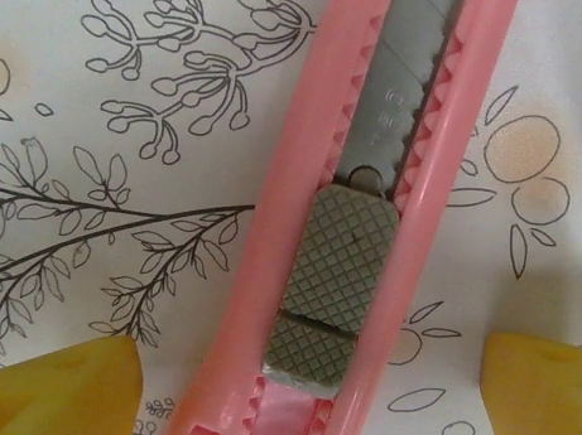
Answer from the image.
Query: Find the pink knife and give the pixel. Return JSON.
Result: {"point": [366, 184]}
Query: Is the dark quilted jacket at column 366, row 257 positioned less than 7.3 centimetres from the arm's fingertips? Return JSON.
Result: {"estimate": null}
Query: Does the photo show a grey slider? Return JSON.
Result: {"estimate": true}
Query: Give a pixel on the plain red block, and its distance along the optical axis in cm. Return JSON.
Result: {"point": null, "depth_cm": null}
